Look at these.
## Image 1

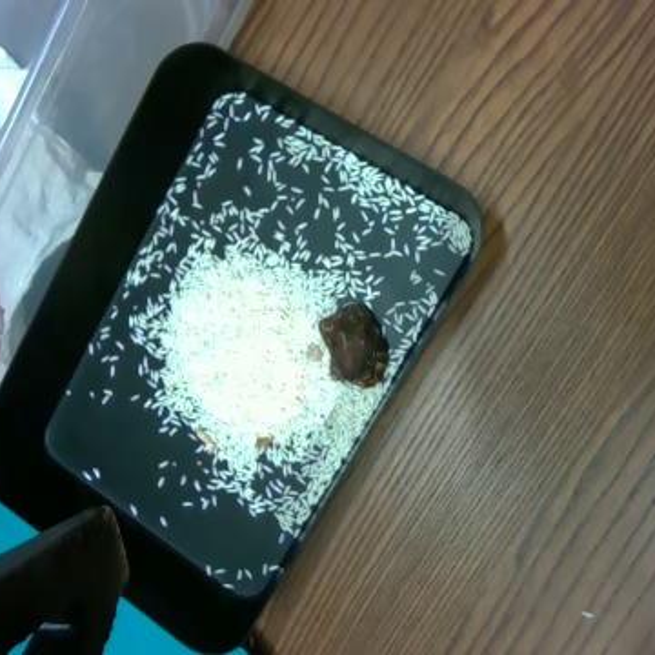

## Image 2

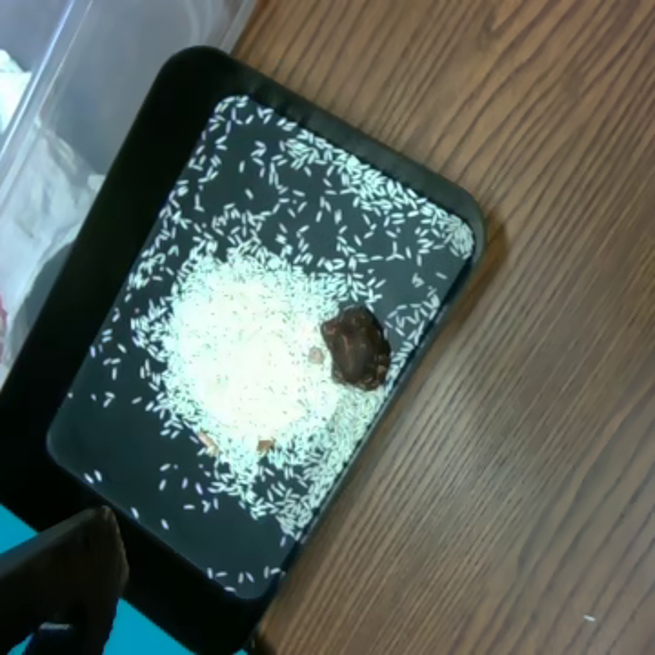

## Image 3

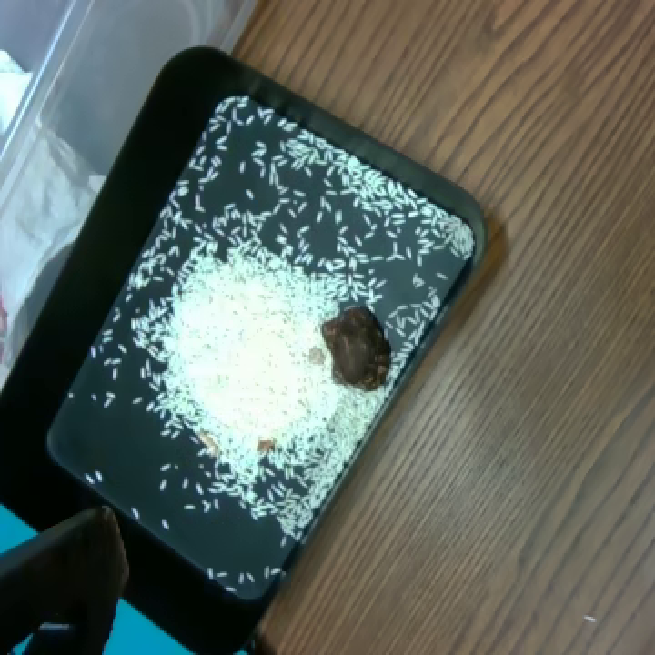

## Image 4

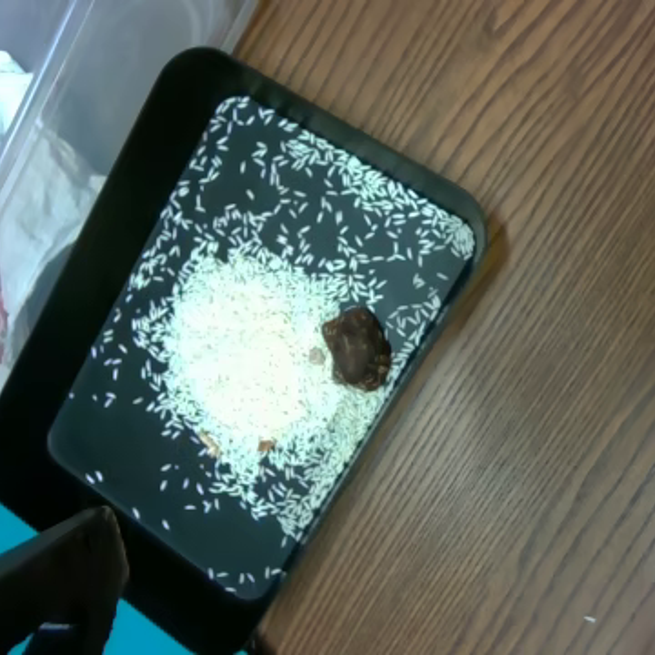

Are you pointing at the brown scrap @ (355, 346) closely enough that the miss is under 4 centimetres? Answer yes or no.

no

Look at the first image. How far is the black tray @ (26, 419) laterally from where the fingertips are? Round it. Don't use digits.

twenty-two centimetres left

